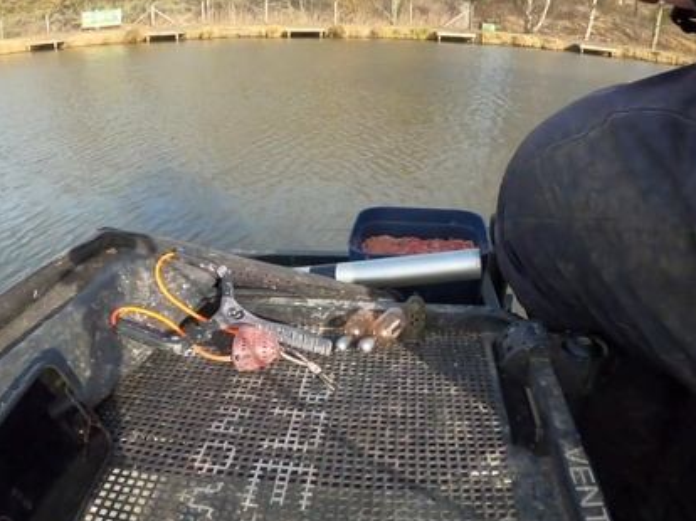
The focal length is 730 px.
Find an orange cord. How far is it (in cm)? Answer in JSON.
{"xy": [170, 326], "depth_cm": 78.1}
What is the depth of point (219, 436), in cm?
64.5
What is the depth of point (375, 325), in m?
0.79
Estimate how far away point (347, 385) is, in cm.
70.9
